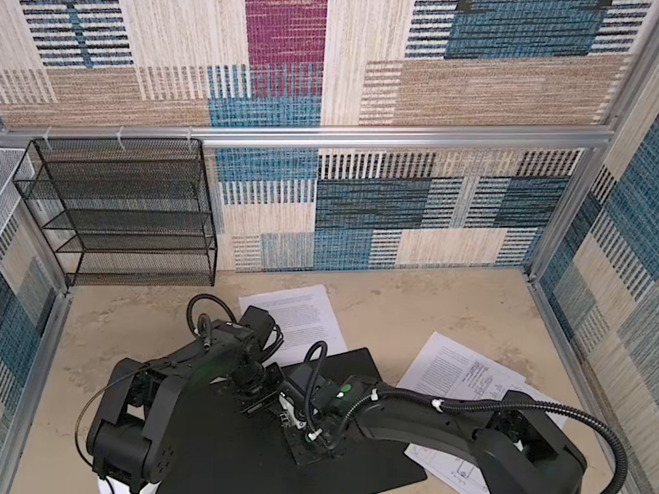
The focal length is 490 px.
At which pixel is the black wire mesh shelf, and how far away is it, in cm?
(113, 212), 112.6 cm
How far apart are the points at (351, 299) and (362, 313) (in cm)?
4.9
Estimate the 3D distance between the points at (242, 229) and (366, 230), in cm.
29.7
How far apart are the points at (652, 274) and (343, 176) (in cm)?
60.5
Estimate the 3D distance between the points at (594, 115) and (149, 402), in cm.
98.5
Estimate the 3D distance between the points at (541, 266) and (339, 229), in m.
0.524
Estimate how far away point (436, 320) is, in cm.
114.8
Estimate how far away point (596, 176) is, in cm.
103.3
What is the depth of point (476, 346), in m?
1.096
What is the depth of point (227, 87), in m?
0.905
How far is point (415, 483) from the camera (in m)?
0.900
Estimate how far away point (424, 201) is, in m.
1.126
